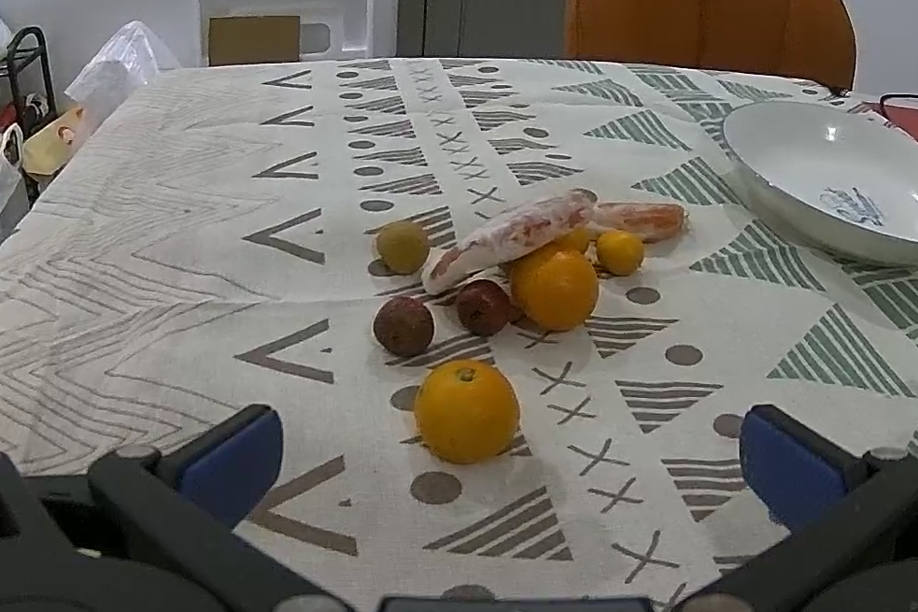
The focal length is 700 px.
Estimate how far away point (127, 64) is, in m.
1.438
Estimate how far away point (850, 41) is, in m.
0.917
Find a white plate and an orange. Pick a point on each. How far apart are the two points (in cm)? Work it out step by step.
White plate: pixel (860, 189), depth ≈ 47.7 cm
Orange: pixel (466, 407), depth ≈ 24.0 cm
Offset across the image ≈ 29.4 cm
Depth offset = 47.7 − 24.0 = 23.7 cm
Distance = √(offset across the image² + depth offset²) = √(29.4² + 23.7²) = 37.8 cm
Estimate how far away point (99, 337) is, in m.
0.279
